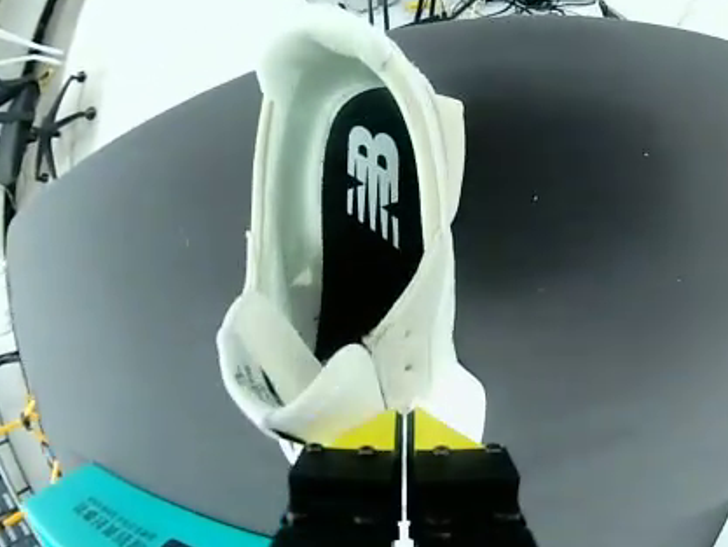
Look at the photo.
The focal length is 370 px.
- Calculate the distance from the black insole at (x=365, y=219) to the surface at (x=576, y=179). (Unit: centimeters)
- 13 cm
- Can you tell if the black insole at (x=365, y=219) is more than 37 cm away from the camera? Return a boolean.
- false
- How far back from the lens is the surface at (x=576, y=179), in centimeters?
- 18 cm
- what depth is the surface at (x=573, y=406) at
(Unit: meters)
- 0.20 m
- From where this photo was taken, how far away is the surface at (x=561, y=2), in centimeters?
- 66 cm
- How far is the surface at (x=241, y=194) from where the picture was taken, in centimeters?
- 25 cm
